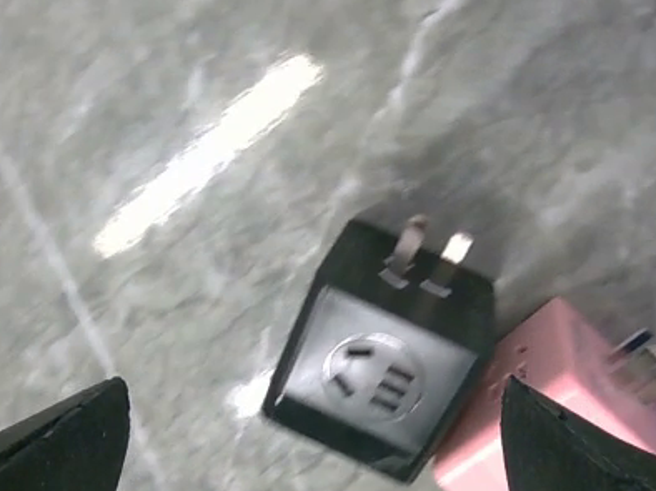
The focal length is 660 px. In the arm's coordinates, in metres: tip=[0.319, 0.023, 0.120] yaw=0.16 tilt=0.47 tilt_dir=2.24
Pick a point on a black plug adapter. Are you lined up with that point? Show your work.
Black plug adapter: at (390, 348)
Spot straight below the gripper: (362, 297)
Gap right in the image ≈ 0.010 m
Gap up in the image ≈ -0.014 m
Image right, in the arm's axes = (cos(yaw), sin(yaw)) = (cos(0.16), sin(0.16)) = (0.987, 0.159)
Image up, in the arm's axes = (-sin(yaw), cos(yaw)) = (-0.159, 0.987)
Move = gap right * image right + gap up * image up = 0.010 * (0.987, 0.159) + (-0.014) * (-0.159, 0.987) = (0.012, -0.012) m
Goal = tip + move = (0.319, 0.023) + (0.012, -0.012) = (0.331, 0.011) m
Length of the move = sqrt(0.012^2 + (-0.012)^2) = 0.017 m
Lined up (within 0.02 m)? 0.017 < 0.02, so yes
